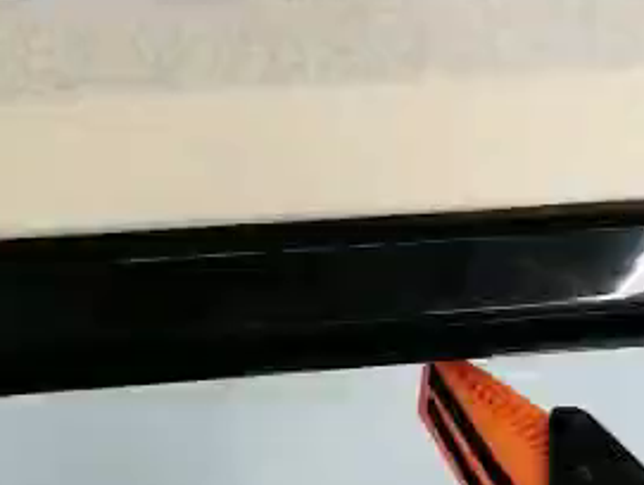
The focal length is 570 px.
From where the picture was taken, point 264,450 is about 0.946 meters away.
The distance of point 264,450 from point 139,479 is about 0.212 meters.
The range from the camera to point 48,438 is 0.845 meters.
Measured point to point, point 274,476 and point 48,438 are 0.376 meters apart.
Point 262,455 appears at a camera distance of 0.945 meters.
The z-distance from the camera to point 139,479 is 0.888 meters.
